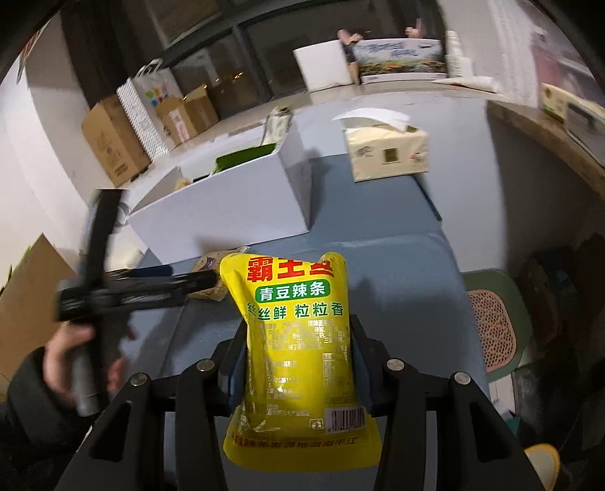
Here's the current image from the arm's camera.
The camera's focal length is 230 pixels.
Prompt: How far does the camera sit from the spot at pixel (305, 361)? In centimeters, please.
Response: Approximately 9.1 cm.

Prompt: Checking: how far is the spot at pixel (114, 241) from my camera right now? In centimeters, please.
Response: It's roughly 79.4 cm from the lens.

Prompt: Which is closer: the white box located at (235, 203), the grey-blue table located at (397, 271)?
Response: It's the grey-blue table.

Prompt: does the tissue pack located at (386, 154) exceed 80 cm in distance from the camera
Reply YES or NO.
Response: NO.

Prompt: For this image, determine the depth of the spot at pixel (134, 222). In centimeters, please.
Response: 30.8 cm, roughly.

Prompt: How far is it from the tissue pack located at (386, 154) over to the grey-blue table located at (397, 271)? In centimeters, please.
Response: That's roughly 20.4 cm.

